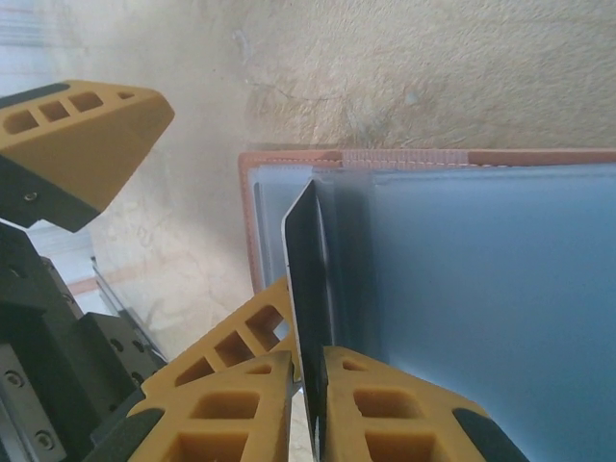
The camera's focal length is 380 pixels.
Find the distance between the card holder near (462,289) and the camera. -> 94 millimeters
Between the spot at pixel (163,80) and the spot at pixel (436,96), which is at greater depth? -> The spot at pixel (163,80)
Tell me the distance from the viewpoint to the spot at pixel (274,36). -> 131 millimeters
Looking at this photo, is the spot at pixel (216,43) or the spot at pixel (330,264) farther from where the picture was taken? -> The spot at pixel (216,43)
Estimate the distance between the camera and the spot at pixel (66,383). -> 113 millimeters
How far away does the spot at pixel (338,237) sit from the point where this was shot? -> 124 millimeters
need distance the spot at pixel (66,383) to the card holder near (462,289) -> 117 millimeters
